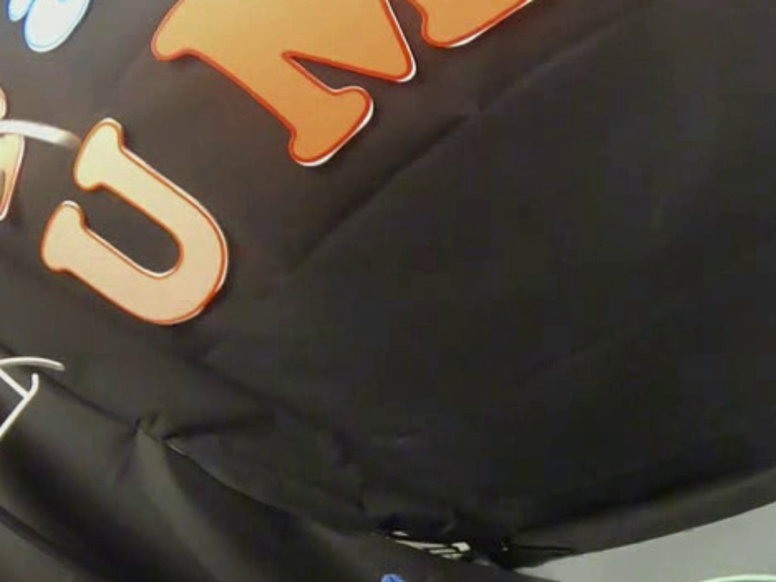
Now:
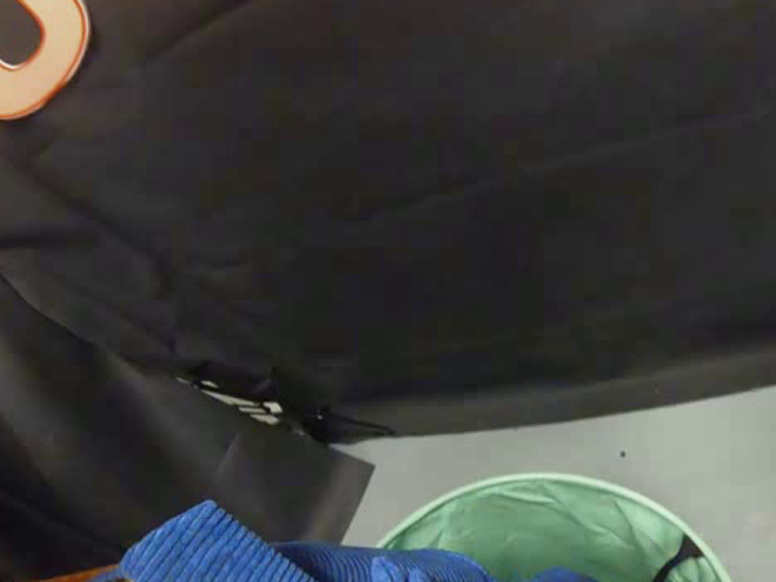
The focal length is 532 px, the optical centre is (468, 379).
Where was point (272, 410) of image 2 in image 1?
[460, 549]
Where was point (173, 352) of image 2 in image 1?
[362, 511]
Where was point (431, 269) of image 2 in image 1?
[593, 406]
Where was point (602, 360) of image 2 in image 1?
[764, 452]
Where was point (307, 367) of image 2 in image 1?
[486, 507]
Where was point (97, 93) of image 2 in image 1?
[252, 300]
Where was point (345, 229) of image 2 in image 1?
[509, 385]
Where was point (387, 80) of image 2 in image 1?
[515, 253]
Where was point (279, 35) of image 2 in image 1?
[406, 228]
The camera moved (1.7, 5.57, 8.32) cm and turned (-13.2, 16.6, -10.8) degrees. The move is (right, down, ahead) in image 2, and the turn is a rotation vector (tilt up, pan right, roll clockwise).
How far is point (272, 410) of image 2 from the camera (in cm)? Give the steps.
Match in image 1: (460, 549)
Lens distortion: too large to triangulate
Estimated depth ≈ 128.9 cm
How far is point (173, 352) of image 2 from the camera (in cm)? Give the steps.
Match in image 1: (362, 511)
Lens distortion: too large to triangulate
Estimated depth ≈ 105.0 cm
